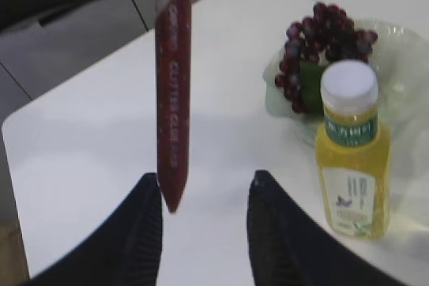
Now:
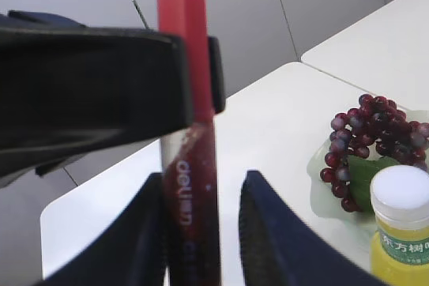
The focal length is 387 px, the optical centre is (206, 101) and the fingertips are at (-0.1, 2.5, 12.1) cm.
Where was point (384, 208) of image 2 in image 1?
[331, 97]
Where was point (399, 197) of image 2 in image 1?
[345, 87]
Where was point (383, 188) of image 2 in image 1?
[331, 81]
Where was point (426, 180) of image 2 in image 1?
[368, 72]
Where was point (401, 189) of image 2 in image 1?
[348, 82]
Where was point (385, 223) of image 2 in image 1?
[331, 111]
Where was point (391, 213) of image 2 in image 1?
[337, 102]
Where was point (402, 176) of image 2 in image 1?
[348, 69]
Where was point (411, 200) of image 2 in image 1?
[354, 89]
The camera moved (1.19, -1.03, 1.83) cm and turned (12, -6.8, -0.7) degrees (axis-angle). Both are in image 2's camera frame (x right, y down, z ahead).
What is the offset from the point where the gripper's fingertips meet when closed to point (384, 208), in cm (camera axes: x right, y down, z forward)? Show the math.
In image 1: (331, 97)
Lens distortion: small, but there's too little parallax to triangulate reliably
Depth by eye ≈ 25.4 cm
Right of the camera = (x − centre x) × depth / focal length = (384 − 206) × 25.4 / 387 = 11.7 cm
Down from the camera = (y − centre y) × depth / focal length = (208 − 101) × 25.4 / 387 = 7.0 cm
From the fingertips = (right, down, depth) − fingertips = (11.7, 7.0, 25.4) − (-0.1, 2.5, 12.1) = (11.8, 4.5, 13.3) cm
Between the fingers? no
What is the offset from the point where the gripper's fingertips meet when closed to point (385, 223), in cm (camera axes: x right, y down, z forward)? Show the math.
In image 1: (331, 111)
Lens distortion: small, but there's too little parallax to triangulate reliably
Depth by eye ≈ 26.1 cm
Right of the camera = (x − centre x) × depth / focal length = (385 − 206) × 26.1 / 387 = 12.1 cm
Down from the camera = (y − centre y) × depth / focal length = (223 − 101) × 26.1 / 387 = 8.2 cm
From the fingertips = (right, down, depth) − fingertips = (12.1, 8.2, 26.1) − (-0.1, 2.5, 12.1) = (12.2, 5.7, 14.0) cm
Between the fingers? no
